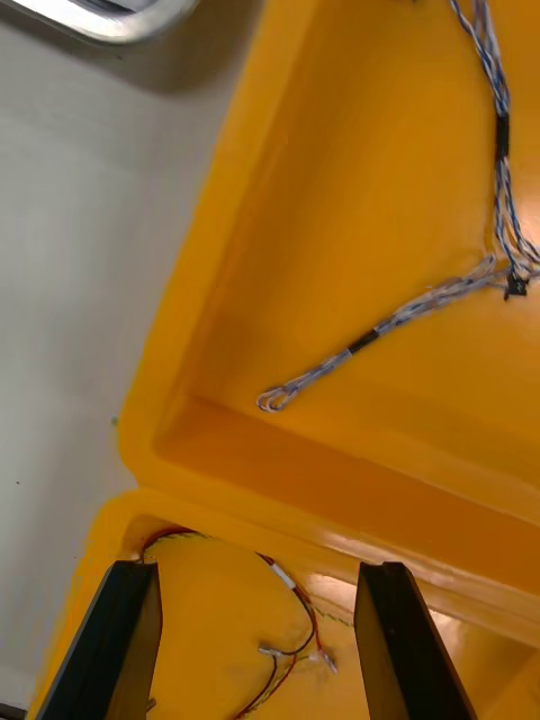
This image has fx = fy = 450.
Is point (119, 55) more than 30 centimetres from where the picture was taken?
(1) Yes
(2) No
2
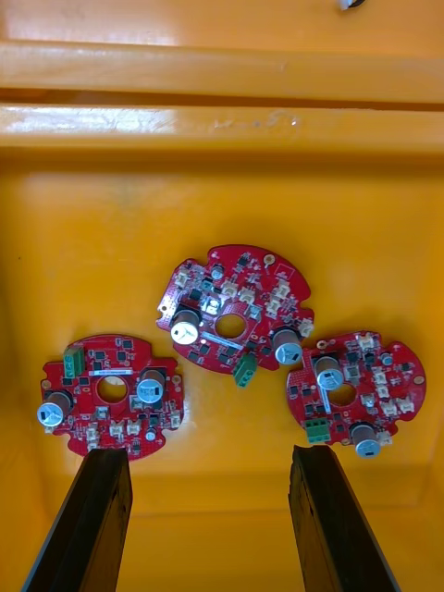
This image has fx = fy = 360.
Is point (42, 250) more than 50 centimetres from where the picture was taken?
(1) No
(2) Yes
1
